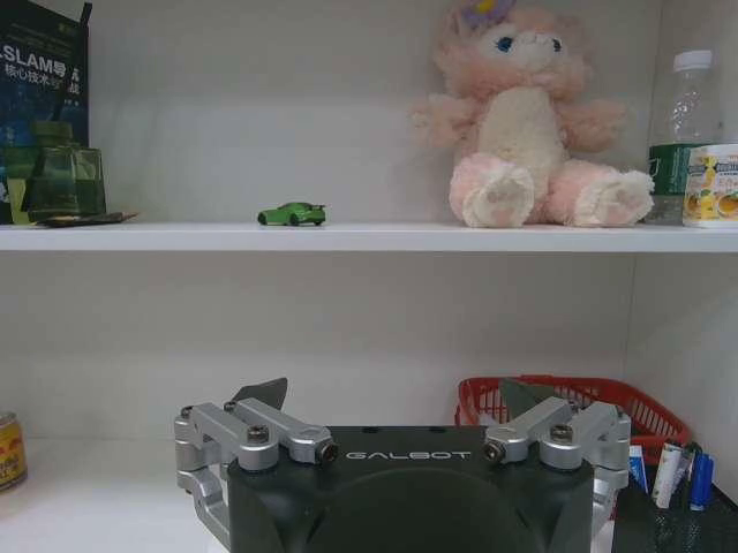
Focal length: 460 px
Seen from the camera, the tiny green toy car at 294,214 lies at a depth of 46.8 cm.
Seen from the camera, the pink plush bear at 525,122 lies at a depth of 49.6 cm.
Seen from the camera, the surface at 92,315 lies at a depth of 67.8 cm.
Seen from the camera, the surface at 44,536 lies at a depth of 51.2 cm.
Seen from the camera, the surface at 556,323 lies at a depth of 66.1 cm.
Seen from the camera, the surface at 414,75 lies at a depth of 60.4 cm.
